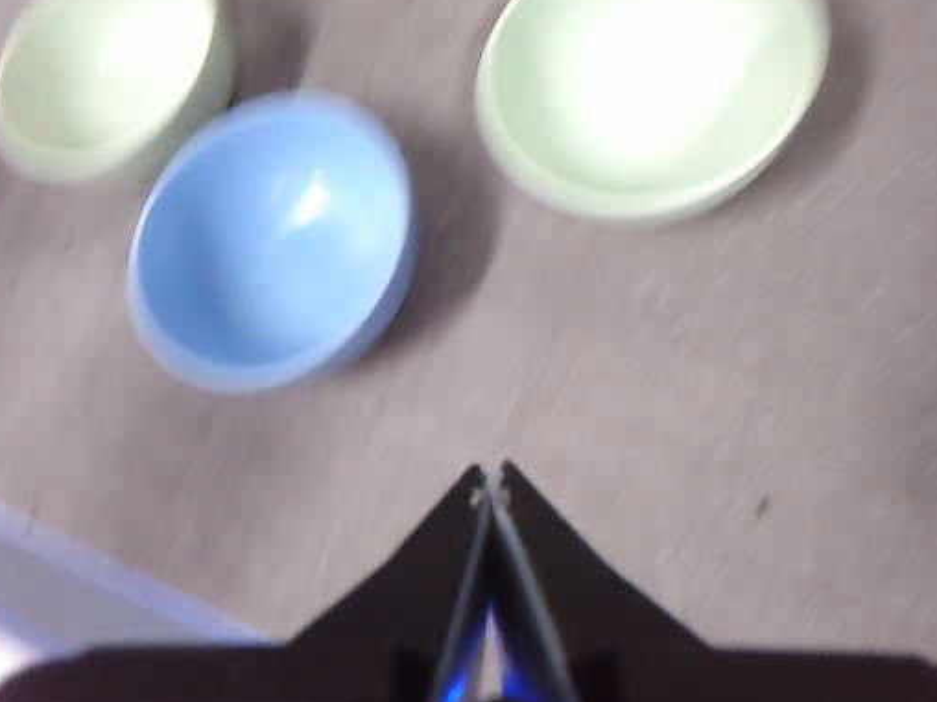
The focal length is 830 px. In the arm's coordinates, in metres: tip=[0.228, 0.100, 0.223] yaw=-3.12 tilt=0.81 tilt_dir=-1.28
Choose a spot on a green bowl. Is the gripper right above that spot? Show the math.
Green bowl: at (652, 69)
Spot straight below the gripper: (632, 601)
Error right in the image ≈ 0.025 m
Error up in the image ≈ 0.235 m
Image right, in the arm's axes = (cos(yaw), sin(yaw)) = (cos(-3.12), sin(-3.12)) = (-1.000, -0.022)
Image up, in the arm's axes = (-sin(yaw), cos(yaw)) = (0.022, -1.000)
Move = error right * image right + error up * image up = 0.025 * (-1.000, -0.022) + 0.235 * (0.022, -1.000) = (-0.020, -0.236) m
Goal = tip + move = (0.228, 0.100) + (-0.020, -0.236) = (0.208, -0.136) m
Distance to move = sqrt((-0.020)^2 + (-0.236)^2) = 0.237 m
Lined up (within 0.02 m)? 0.237 >= 0.02, so no
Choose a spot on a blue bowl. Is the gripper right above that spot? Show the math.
Blue bowl: at (275, 253)
Spot straight below the gripper: (632, 601)
Error right in the image ≈ -0.171 m
Error up in the image ≈ 0.171 m
Image right, in the arm's axes = (cos(yaw), sin(yaw)) = (cos(-3.12), sin(-3.12)) = (-1.000, -0.022)
Image up, in the arm's axes = (-sin(yaw), cos(yaw)) = (0.022, -1.000)
Move = error right * image right + error up * image up = -0.171 * (-1.000, -0.022) + 0.171 * (0.022, -1.000) = (0.175, -0.167) m
Goal = tip + move = (0.228, 0.100) + (0.175, -0.167) = (0.403, -0.067) m
Distance to move = sqrt(0.175^2 + (-0.167)^2) = 0.242 m
Lined up (within 0.02 m)? 0.242 >= 0.02, so no
